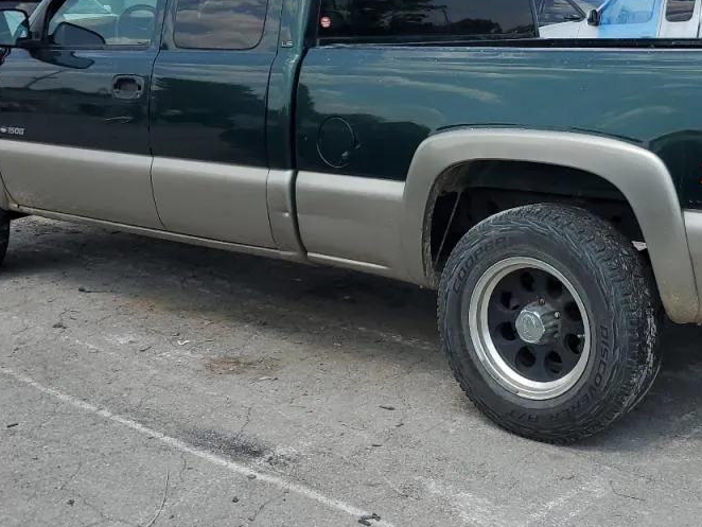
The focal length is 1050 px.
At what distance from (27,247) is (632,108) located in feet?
15.5

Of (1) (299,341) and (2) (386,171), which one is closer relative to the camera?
(2) (386,171)

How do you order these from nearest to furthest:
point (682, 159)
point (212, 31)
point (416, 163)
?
point (682, 159)
point (416, 163)
point (212, 31)

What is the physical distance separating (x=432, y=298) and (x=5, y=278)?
2452 millimetres

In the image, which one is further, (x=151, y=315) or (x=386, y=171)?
(x=151, y=315)

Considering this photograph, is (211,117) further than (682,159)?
Yes

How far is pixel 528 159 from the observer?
139 inches

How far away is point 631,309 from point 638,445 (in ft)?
1.94

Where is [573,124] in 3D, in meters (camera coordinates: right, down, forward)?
(0.74, -0.47, 3.43)

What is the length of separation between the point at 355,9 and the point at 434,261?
3.79ft

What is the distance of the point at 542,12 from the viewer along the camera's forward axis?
1650 cm

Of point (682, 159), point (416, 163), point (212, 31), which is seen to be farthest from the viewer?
point (212, 31)

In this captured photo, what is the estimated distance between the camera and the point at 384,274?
4.26 m

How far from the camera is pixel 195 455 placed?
3.76 meters

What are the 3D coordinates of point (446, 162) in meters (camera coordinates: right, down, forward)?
(0.35, -0.37, 3.77)

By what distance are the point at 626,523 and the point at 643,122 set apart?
49.2 inches

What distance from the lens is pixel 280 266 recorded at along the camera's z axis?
6.25 m

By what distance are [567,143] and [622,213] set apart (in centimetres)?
43

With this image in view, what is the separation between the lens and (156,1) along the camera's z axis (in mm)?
4916

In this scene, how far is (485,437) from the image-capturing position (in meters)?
3.83

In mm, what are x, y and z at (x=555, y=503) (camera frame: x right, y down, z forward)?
(646, 756, 3307)

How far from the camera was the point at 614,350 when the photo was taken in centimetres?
342

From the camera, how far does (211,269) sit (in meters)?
6.23
